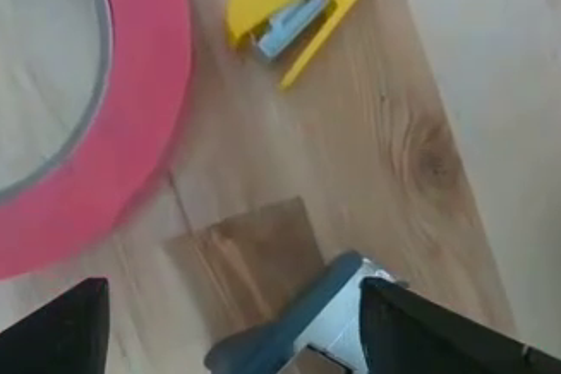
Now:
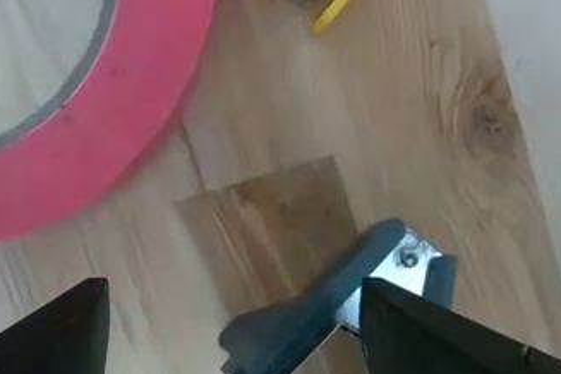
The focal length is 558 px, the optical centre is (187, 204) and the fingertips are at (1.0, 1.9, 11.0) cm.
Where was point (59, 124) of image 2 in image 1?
[63, 174]
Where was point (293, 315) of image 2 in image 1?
[268, 336]
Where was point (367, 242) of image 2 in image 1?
[331, 272]
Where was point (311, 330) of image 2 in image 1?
[283, 348]
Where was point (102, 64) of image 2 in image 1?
[98, 122]
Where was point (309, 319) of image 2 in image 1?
[282, 339]
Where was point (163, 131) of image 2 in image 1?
[152, 178]
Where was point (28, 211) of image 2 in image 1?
[36, 250]
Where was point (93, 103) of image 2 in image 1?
[91, 156]
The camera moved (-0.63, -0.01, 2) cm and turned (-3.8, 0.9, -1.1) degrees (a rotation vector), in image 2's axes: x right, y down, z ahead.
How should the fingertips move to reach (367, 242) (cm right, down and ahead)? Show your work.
In image 1: (331, 272)
Lens distortion: small
Corrected for the turn = (331, 272) rotated by (3.8, -0.9, 1.1) degrees = (320, 237)
Disparity in x = 320 - 367 = -47 px
Pixels from centre = 320 - 187 = 133 px
Depth = (focal length * move right - pixels from centre * move ahead) / disparity = (558 * (-0.63) - 133 * 2) / (-47) = (-351.54 - 266) / (-47) = -617.54 / (-47) = 13.1 cm
Right of the camera = (x - centre x) * depth / focal length = (367 - 187) * 13.1 / 558 = 4.2 cm
Down from the camera = (y - centre y) * depth / focal length = (242 - 204) * 13.1 / 558 = 0.9 cm
Offset = (right, down, depth) - fingertips = (4.2, 0.9, 13.1) - (1.0, 1.9, 11.0) = (3.2, -1.0, 2.1) cm
Between the fingers? no
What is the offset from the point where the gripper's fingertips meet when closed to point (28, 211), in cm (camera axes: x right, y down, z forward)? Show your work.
In image 1: (36, 250)
Lens distortion: small
Corrected for the turn = (36, 250) rotated by (3.8, -0.9, 1.1) degrees = (27, 210)
Disparity in x = 27 - 28 = -1 px, too small to triangulate
Estimated depth ~ 11.4 cm
Right of the camera = (x - centre x) * depth / focal length = (28 - 187) * 11.4 / 558 = -3.2 cm
Down from the camera = (y - centre y) * depth / focal length = (211 - 204) * 11.4 / 558 = 0.1 cm
Offset = (right, down, depth) - fingertips = (-3.2, 0.1, 11.4) - (1.0, 1.9, 11.0) = (-4.2, -1.8, 0.4) cm
Between the fingers? maybe
